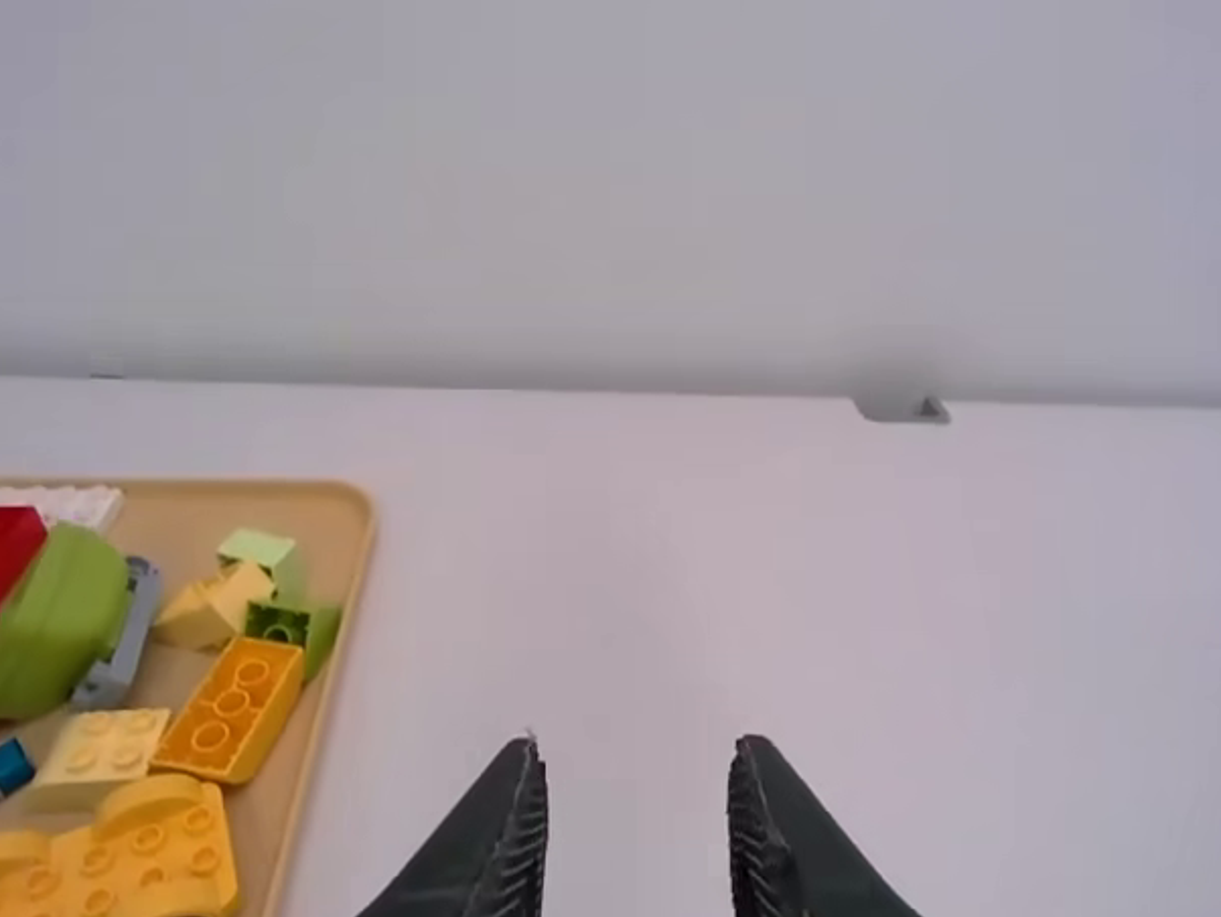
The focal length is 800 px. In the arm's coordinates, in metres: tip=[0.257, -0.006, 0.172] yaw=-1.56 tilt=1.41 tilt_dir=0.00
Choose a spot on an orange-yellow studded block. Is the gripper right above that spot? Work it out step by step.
Orange-yellow studded block: at (234, 713)
Going straight down, the gripper lands: below the image
Error right in the image: about -0.154 m
Error up in the image: about 0.157 m
Image right, in the arm's axes = (cos(yaw), sin(yaw)) = (cos(-1.56), sin(-1.56)) = (0.011, -1.000)
Image up, in the arm's axes = (-sin(yaw), cos(yaw)) = (1.000, 0.011)
Move = error right * image right + error up * image up = -0.154 * (0.011, -1.000) + 0.157 * (1.000, 0.011) = (0.155, 0.156) m
Goal = tip + move = (0.257, -0.006) + (0.155, 0.156) = (0.412, 0.150) m
Distance to move = sqrt(0.155^2 + 0.156^2) = 0.220 m
Lined up (within 0.02 m)? 0.220 >= 0.02, so no
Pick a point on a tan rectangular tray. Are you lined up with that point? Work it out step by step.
Tan rectangular tray: at (347, 532)
Going straight down, the gripper lands: below the image
Error right in the image: about -0.144 m
Error up in the image: about 0.287 m
Image right, in the arm's axes = (cos(yaw), sin(yaw)) = (cos(-1.56), sin(-1.56)) = (0.011, -1.000)
Image up, in the arm's axes = (-sin(yaw), cos(yaw)) = (1.000, 0.011)
Move = error right * image right + error up * image up = -0.144 * (0.011, -1.000) + 0.287 * (1.000, 0.011) = (0.285, 0.147) m
Goal = tip + move = (0.257, -0.006) + (0.285, 0.147) = (0.542, 0.141) m
Distance to move = sqrt(0.285^2 + 0.147^2) = 0.321 m
Lined up (within 0.02 m)? 0.321 >= 0.02, so no
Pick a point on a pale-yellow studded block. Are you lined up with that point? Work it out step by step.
Pale-yellow studded block: at (100, 747)
Going straight down, the gripper lands: below the image
Error right in the image: about -0.195 m
Error up in the image: about 0.134 m
Image right, in the arm's axes = (cos(yaw), sin(yaw)) = (cos(-1.56), sin(-1.56)) = (0.011, -1.000)
Image up, in the arm's axes = (-sin(yaw), cos(yaw)) = (1.000, 0.011)
Move = error right * image right + error up * image up = -0.195 * (0.011, -1.000) + 0.134 * (1.000, 0.011) = (0.132, 0.196) m
Goal = tip + move = (0.257, -0.006) + (0.132, 0.196) = (0.389, 0.190) m
Distance to move = sqrt(0.132^2 + 0.196^2) = 0.236 m
Lined up (within 0.02 m)? 0.236 >= 0.02, so no
